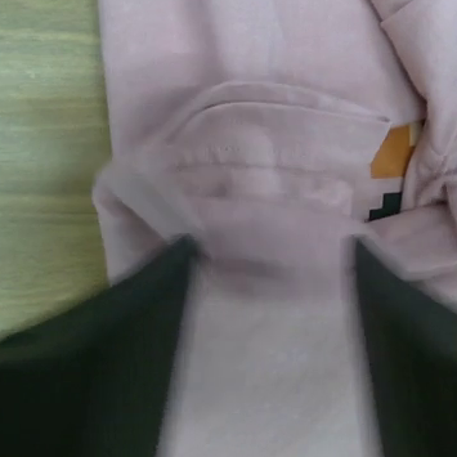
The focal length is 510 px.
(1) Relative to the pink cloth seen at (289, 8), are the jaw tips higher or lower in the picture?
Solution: Lower.
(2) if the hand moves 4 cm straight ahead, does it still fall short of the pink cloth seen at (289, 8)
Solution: Yep.
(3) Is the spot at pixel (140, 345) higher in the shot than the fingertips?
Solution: Nope.
